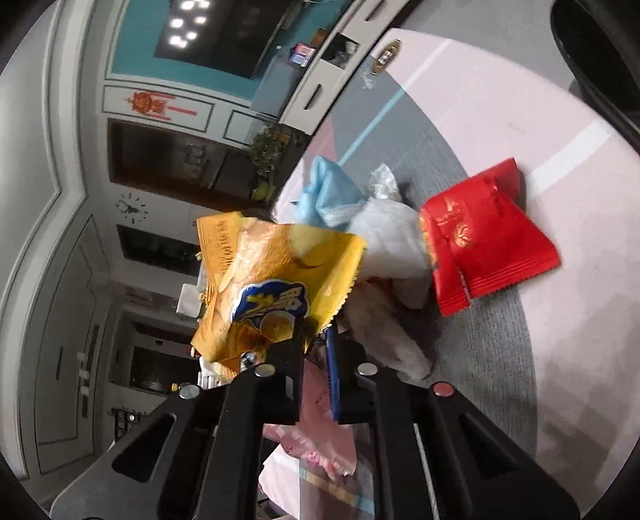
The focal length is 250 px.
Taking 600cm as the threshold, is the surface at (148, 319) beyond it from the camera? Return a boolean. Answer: false
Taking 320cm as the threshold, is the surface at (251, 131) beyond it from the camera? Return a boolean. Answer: false
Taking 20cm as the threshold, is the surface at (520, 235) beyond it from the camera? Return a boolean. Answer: false
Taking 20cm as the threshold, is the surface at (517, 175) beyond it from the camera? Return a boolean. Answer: false
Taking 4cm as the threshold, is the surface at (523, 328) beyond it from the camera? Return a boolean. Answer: true
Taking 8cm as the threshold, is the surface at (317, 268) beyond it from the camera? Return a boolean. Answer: true
